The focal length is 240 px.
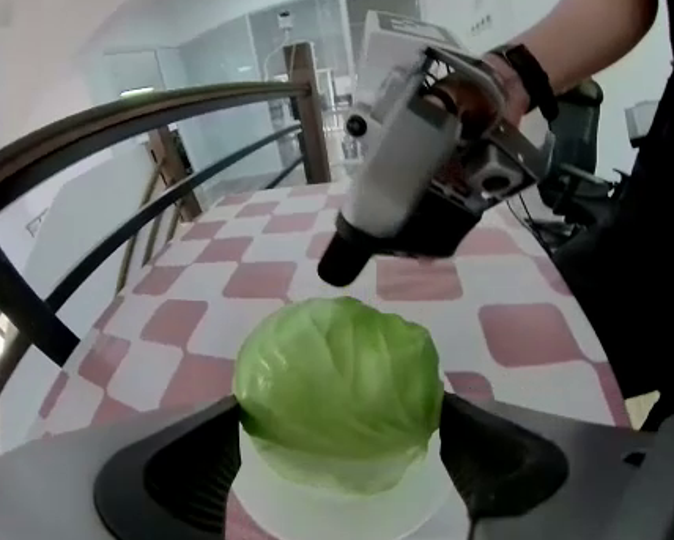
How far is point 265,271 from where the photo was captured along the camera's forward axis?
0.277m

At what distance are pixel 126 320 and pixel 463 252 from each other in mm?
421

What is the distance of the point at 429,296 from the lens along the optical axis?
204 millimetres

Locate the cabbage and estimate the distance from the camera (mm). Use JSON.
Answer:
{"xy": [336, 389], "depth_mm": 77}

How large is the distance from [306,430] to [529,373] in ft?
0.524

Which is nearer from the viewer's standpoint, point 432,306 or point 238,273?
point 432,306

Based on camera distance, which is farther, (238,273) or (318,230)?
(318,230)

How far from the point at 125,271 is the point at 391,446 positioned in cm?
219.1

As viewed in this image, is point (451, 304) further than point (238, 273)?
No

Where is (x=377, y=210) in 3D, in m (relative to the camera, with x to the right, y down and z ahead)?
(0.016, -0.024, 0.091)

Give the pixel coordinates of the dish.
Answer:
[339, 514]

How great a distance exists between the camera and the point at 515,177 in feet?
0.397

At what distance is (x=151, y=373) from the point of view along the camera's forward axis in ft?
0.598

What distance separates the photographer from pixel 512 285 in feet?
0.641

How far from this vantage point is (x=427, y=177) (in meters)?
0.085

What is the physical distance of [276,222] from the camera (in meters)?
0.376

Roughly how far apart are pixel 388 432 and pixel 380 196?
0.290ft

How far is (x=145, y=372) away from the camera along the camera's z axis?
0.184m

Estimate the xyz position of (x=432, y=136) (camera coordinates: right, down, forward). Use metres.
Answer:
(0.035, -0.051, 0.080)
